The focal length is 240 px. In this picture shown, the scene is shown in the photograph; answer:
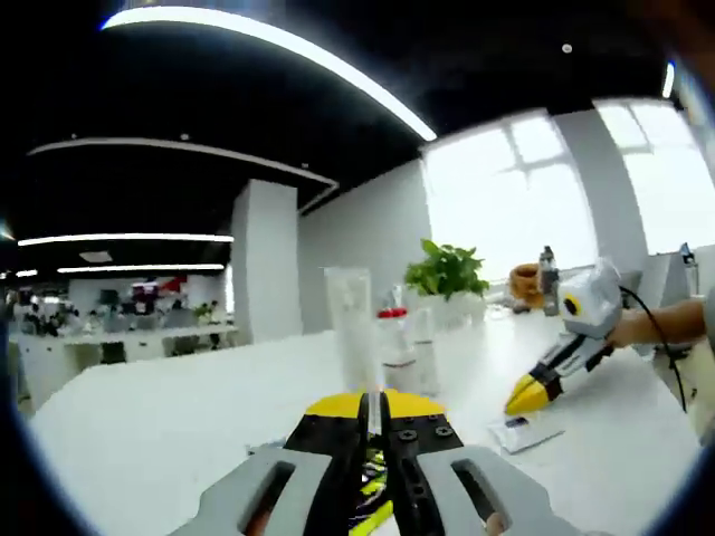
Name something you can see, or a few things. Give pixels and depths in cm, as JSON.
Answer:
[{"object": "potted plant", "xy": [447, 274], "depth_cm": 91.9}]

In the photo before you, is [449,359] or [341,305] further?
[449,359]

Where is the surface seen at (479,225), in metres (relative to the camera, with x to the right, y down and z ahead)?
(1.119, -0.573, 2.165)

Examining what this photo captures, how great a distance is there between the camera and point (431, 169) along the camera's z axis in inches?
97.55

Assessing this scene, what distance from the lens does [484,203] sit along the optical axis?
2.125 m

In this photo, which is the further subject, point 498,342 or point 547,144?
point 547,144

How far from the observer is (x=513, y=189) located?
6.321 feet

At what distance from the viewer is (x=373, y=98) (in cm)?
154.2

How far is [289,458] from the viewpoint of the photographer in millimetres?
51

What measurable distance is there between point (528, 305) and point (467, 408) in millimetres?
863

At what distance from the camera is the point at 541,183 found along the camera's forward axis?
1732 mm

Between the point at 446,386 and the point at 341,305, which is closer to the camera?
the point at 341,305

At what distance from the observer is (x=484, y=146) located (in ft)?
6.820

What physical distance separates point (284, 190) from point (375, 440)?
10.785ft

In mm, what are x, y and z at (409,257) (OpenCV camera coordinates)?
(453, -273, 2632)

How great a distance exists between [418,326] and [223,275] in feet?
16.393

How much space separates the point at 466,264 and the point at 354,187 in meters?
2.664

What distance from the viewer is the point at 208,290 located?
399.1 centimetres
